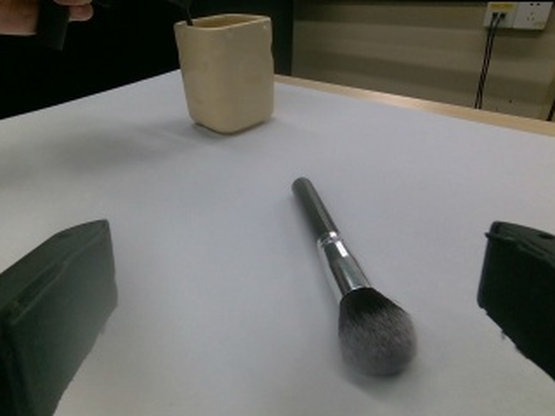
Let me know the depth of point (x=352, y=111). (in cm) Its depth is about 45.1 cm.
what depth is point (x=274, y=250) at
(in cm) 24.7 cm or so.
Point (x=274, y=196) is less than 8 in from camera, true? nope
